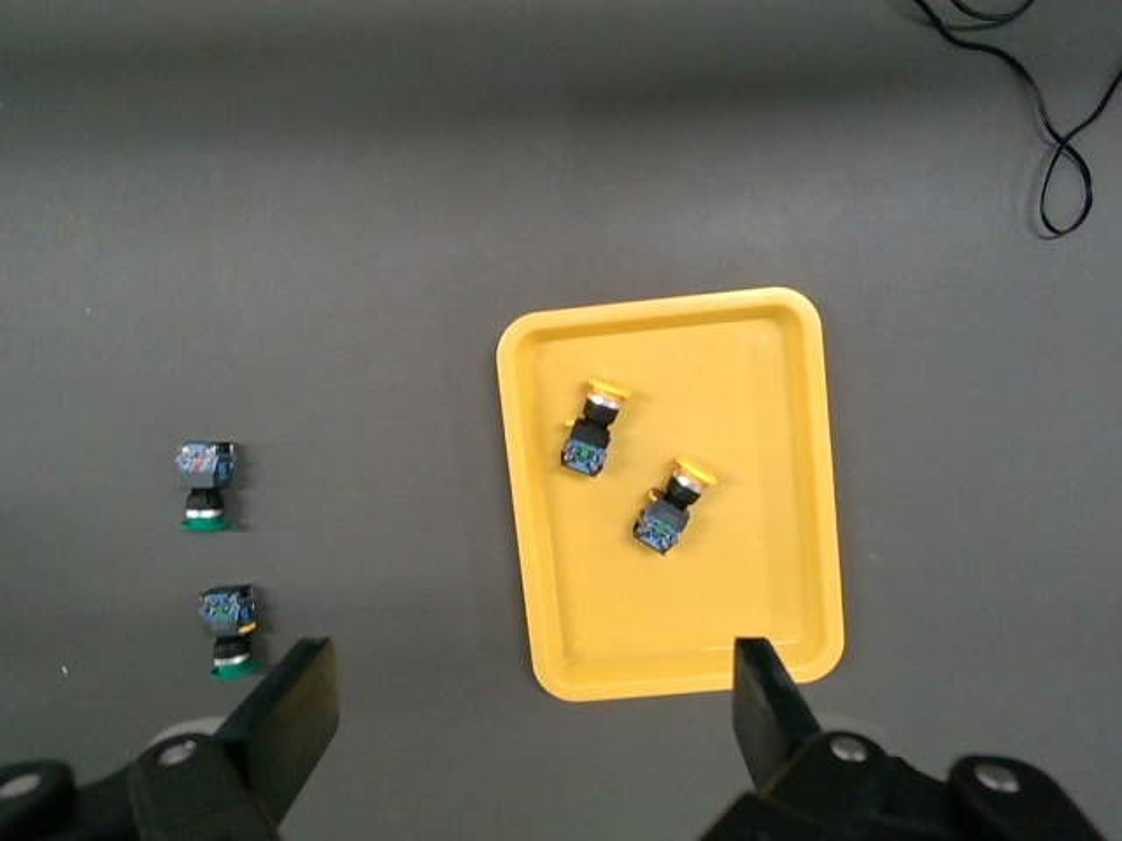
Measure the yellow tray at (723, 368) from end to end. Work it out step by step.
Actual span: about 33.3 cm
Edge pixels: (655, 301), (692, 691)
Span in pixels = sqrt((692 - 655)^2 + (691 - 301)^2) = 392 px
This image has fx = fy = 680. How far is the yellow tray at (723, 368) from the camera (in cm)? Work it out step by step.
Distance from the camera = focal length * actual span / span in pixels = 680 * 33.3 / 392 = 57.8 cm
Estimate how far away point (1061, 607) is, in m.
0.584
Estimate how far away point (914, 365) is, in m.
0.572
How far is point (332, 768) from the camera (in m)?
0.636
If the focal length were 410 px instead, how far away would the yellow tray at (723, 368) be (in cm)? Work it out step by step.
Distance from the camera = focal length * actual span / span in pixels = 410 * 33.3 / 392 = 34.8 cm
